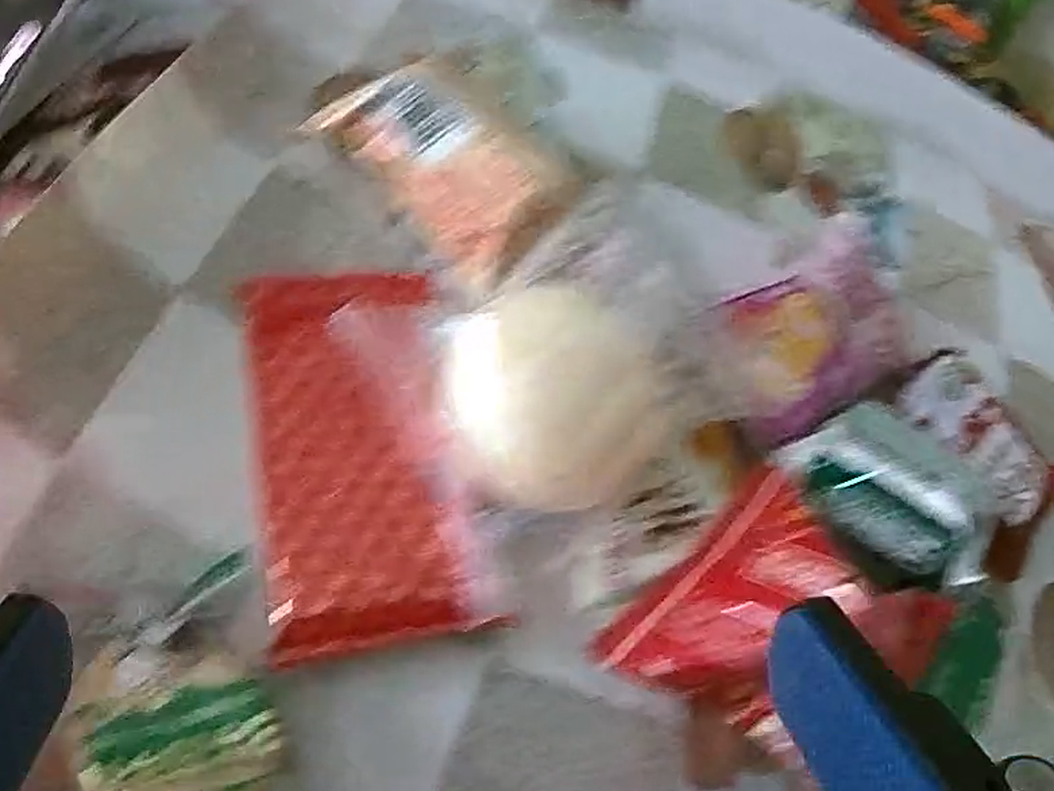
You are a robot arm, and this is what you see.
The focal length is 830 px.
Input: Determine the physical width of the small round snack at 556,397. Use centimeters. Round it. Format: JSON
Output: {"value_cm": 5}
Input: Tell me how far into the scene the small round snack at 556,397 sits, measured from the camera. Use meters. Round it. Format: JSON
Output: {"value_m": 0.19}
